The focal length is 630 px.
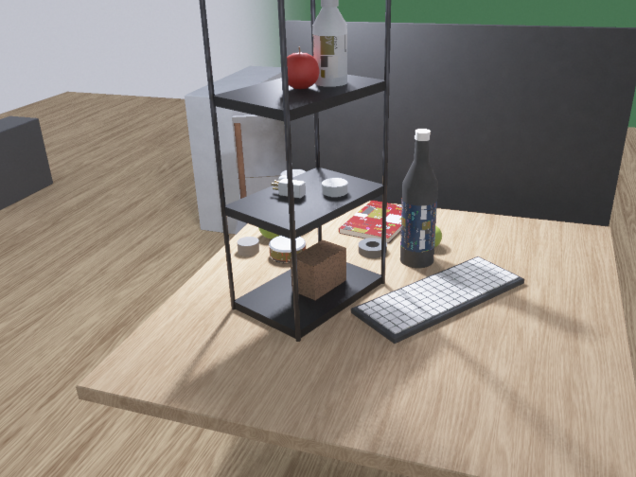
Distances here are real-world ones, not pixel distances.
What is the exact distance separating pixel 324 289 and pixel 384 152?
295 millimetres

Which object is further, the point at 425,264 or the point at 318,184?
the point at 425,264

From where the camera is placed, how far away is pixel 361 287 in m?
1.288

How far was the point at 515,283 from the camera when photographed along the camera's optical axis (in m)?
1.294

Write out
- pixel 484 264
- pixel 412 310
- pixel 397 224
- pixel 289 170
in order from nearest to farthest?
pixel 289 170
pixel 412 310
pixel 484 264
pixel 397 224

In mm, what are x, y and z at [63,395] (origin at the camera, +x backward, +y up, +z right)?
(-2358, -582, -945)

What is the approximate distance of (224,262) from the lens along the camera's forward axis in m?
1.440

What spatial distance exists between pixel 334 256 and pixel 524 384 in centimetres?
43.5

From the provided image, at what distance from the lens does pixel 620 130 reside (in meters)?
1.557

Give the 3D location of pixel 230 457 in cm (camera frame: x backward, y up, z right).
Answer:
(-205.0, -71.2, -28.4)

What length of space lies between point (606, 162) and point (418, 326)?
790 mm

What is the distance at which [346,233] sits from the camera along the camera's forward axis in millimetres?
1552

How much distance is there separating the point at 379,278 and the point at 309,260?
0.176m

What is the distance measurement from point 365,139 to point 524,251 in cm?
57.8

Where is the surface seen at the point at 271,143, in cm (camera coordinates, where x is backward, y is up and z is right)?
(-267.6, 40.4, -19.9)

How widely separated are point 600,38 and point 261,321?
104.3 cm

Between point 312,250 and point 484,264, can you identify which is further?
point 484,264

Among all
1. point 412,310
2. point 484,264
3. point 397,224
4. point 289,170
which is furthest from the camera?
point 397,224

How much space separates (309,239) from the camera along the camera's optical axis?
1533 millimetres

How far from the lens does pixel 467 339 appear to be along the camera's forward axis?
114.4 centimetres

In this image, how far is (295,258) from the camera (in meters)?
1.080

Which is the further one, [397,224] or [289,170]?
[397,224]

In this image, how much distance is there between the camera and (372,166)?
5.974 feet
